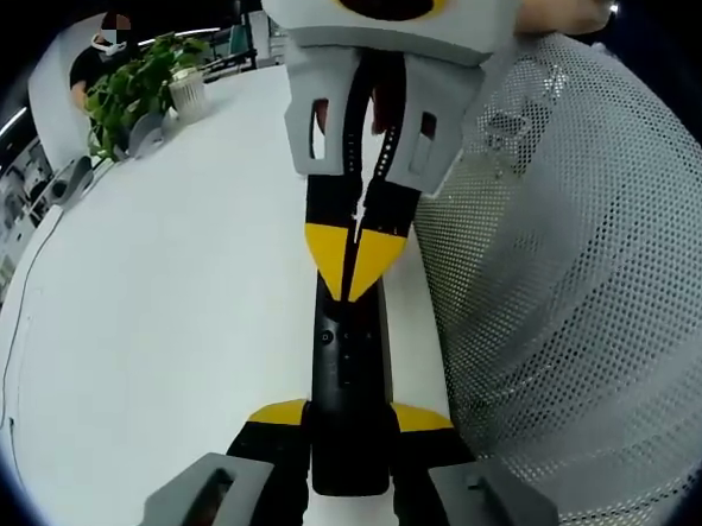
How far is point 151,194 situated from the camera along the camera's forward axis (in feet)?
0.843

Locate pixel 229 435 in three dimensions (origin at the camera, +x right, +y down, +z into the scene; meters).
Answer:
(-0.070, 0.097, 0.106)

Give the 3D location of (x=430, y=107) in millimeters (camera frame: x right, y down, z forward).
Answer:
(31, -61, 81)

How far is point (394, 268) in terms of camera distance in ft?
0.576

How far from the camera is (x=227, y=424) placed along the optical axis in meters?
0.110

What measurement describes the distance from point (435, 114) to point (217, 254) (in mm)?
183

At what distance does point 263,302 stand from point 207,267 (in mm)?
63

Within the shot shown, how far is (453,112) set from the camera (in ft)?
0.264

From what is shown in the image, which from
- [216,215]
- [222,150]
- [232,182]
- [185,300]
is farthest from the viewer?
[222,150]

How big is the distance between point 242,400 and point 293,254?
10.9 centimetres

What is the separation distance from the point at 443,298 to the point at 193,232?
226mm

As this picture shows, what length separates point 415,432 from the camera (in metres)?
0.072

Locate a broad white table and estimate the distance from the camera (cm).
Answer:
(162, 329), 14.4 cm

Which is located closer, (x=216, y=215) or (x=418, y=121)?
(x=418, y=121)

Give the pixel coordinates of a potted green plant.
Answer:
(138,86)

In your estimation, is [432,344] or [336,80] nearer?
[336,80]

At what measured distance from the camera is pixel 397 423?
8.0cm

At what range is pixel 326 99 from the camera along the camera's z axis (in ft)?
0.284

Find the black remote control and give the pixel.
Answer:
(349, 376)

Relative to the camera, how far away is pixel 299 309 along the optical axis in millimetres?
157
